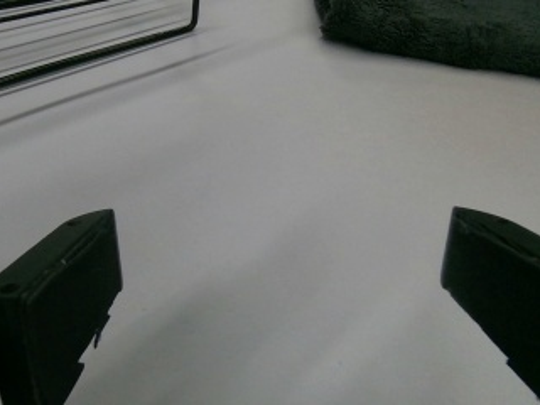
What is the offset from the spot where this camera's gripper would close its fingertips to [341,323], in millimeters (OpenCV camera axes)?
(26, 38, 28)

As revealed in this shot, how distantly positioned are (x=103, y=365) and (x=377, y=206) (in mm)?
134

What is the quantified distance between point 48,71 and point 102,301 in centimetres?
16.8

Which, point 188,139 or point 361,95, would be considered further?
point 361,95

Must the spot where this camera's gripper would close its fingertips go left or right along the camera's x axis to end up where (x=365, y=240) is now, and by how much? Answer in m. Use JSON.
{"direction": "right", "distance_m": 0.041}

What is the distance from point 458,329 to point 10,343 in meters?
0.152

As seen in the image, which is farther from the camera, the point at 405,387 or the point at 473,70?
the point at 473,70

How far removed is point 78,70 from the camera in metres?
0.198

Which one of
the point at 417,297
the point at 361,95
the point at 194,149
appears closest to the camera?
the point at 417,297

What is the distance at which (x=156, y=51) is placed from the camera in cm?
22.1

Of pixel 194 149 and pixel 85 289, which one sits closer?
pixel 85 289

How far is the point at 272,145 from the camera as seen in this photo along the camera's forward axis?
0.191 metres

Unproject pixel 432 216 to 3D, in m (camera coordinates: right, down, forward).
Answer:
(0.078, 0.007, 0.183)

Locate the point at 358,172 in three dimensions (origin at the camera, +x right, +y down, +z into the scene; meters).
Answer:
(0.045, -0.015, 0.191)

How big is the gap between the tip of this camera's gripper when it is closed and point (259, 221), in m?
0.048

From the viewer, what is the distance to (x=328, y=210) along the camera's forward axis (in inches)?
6.82

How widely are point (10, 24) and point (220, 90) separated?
136mm

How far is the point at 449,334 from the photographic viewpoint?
148 mm

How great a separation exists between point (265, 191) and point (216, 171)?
25mm

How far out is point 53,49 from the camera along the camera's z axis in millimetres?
204

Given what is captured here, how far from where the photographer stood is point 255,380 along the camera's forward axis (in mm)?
123

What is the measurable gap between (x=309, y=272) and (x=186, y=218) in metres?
0.056

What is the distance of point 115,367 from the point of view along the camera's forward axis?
4.60 inches

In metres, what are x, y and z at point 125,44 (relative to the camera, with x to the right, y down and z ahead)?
(-0.088, -0.097, 0.217)

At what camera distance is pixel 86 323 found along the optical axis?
0.245 ft

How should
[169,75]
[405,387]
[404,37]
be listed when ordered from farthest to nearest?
[404,37] > [169,75] > [405,387]

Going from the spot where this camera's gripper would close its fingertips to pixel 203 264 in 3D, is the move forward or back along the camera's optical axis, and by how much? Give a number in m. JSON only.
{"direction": "forward", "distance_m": 0.031}
